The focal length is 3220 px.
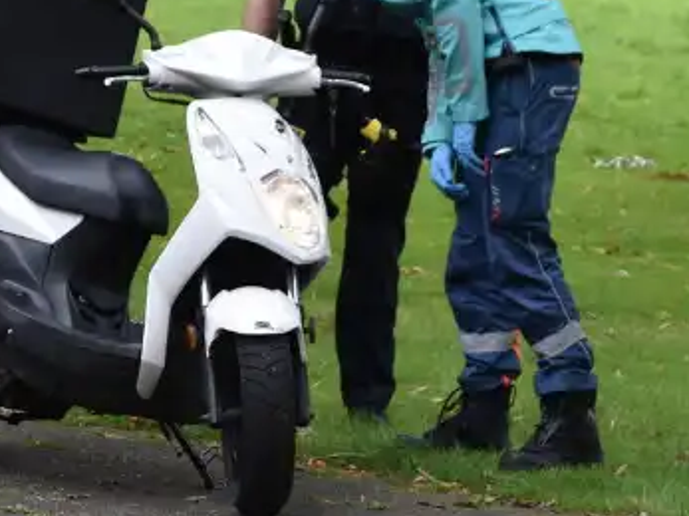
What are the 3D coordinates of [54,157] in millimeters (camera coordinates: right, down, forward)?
(-810, -280, 8970)

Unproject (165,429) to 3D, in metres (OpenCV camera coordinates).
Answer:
(-0.50, 0.48, 8.97)

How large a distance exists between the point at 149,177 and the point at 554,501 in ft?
4.70

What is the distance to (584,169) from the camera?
62.8 feet

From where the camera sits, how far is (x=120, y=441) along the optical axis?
9.72m

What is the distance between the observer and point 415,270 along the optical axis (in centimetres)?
1486

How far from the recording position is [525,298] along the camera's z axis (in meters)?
9.11

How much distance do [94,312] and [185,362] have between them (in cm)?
43

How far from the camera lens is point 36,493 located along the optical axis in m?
8.70

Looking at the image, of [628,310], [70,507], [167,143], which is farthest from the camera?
[167,143]

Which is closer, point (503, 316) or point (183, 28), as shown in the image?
point (503, 316)

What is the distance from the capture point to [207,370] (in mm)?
8431

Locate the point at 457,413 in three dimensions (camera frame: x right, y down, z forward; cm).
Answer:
(33, 46, 953)

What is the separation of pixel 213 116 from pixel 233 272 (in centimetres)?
42

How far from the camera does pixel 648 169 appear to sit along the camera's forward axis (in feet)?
63.0

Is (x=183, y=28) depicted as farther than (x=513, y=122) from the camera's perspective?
Yes

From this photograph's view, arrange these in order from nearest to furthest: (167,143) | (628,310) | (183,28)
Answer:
(628,310) → (167,143) → (183,28)

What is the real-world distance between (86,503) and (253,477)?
0.57 metres

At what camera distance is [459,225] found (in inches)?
362

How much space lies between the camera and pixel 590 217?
17.1 m

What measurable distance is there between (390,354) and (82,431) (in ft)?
3.33

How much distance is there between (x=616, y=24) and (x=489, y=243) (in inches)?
729
